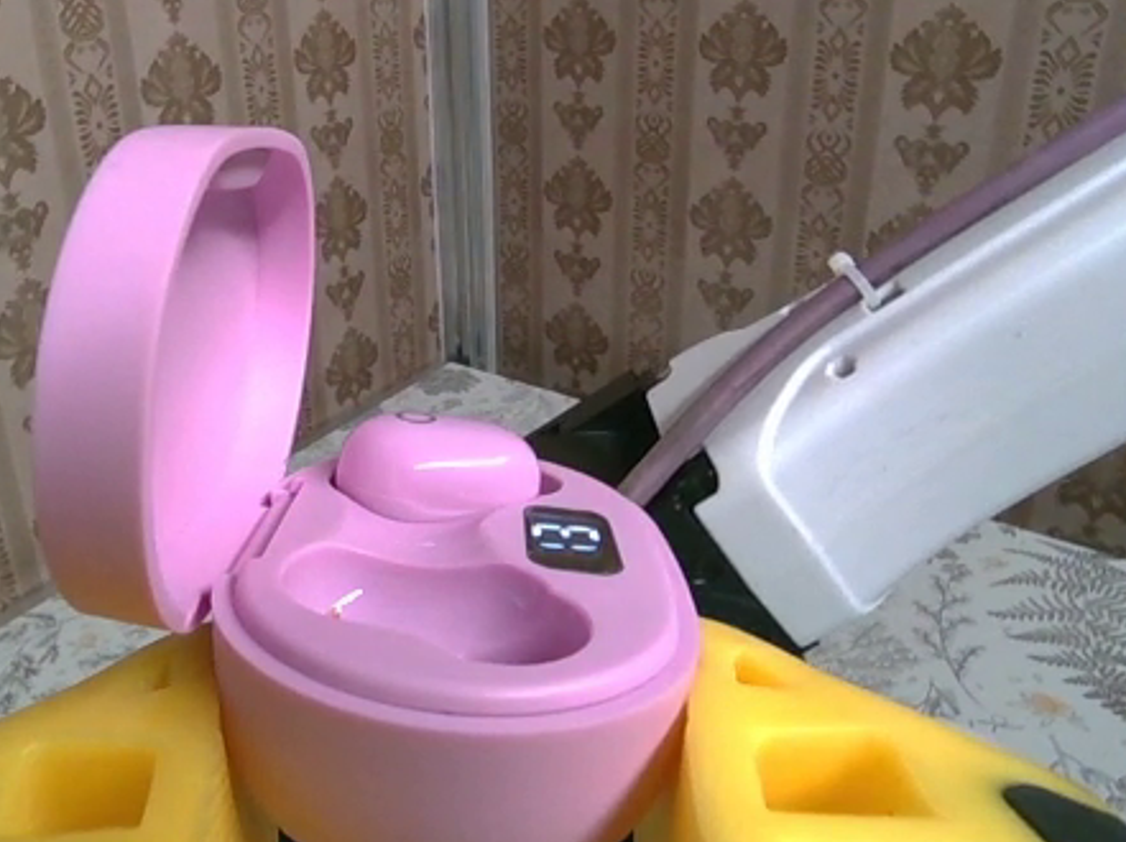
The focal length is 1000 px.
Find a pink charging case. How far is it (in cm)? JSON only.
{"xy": [455, 623], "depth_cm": 8.3}
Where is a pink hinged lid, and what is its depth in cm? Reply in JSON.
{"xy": [131, 440], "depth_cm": 6.1}
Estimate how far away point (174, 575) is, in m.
0.078
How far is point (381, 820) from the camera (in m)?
0.066
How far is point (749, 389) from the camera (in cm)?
21.9
